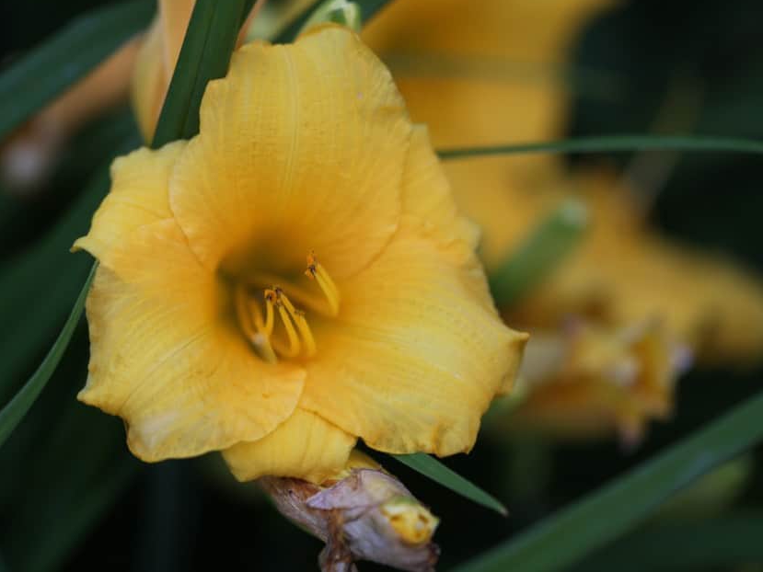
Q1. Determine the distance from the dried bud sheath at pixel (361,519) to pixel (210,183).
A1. Between the dried bud sheath at pixel (361,519) and pixel (210,183), the distance is 56 mm.

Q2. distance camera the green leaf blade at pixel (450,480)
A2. The camera sees the green leaf blade at pixel (450,480) at a depth of 243 mm.

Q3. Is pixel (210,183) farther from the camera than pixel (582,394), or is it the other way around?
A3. Of pixel (210,183) and pixel (582,394), the one farther from the camera is pixel (582,394).

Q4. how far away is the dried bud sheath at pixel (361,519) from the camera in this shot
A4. The dried bud sheath at pixel (361,519) appears at a camera distance of 234 mm.

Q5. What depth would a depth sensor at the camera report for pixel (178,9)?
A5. The camera is separated from pixel (178,9) by 262 mm.

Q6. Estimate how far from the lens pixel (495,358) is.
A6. The camera is separated from pixel (495,358) by 252 mm.

